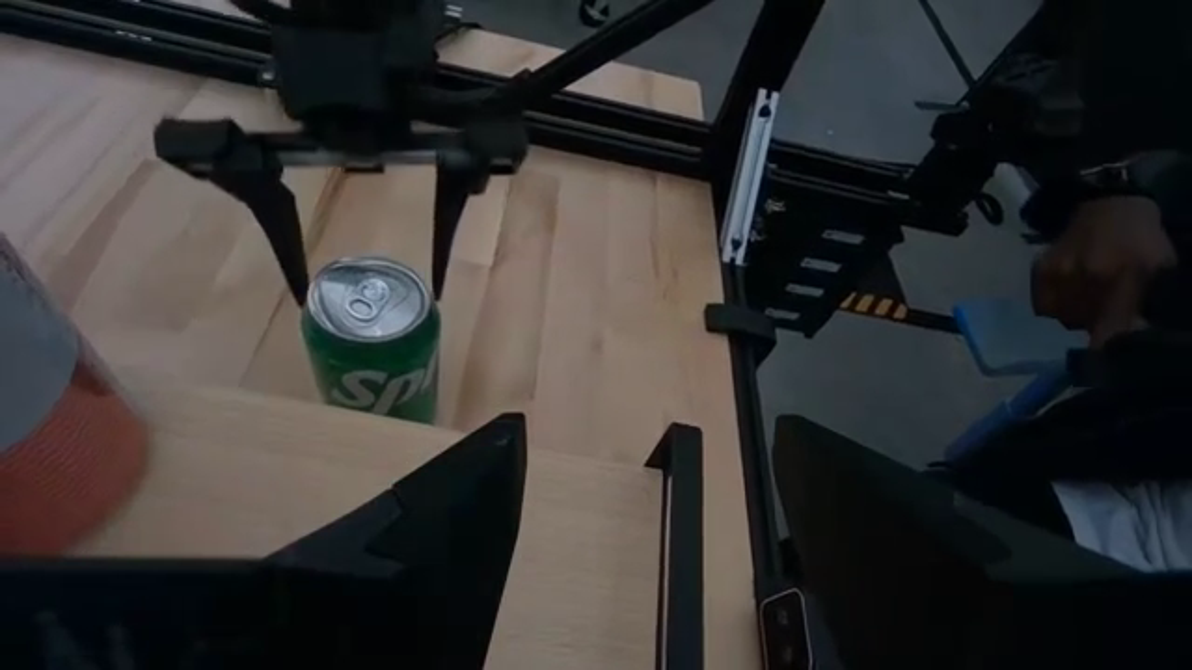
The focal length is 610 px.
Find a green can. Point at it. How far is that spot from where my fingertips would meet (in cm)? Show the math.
Where the fingertips would meet: pixel (655, 445), depth ≈ 11.0 cm
Green can: pixel (369, 315), depth ≈ 28.0 cm
Forward = object depth − fingertip depth = 28.0 − 11.0 = 17.0 cm
Right of the fingertips ≈ -11.7 cm
Down from the fingertips ≈ -3.0 cm
Total distance = √(forward² + right² + down²) = √(17.0² + (-11.7)² + (-3.0)²) = 20.9 cm
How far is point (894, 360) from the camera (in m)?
1.637
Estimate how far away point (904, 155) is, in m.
2.246
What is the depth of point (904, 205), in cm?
60.9
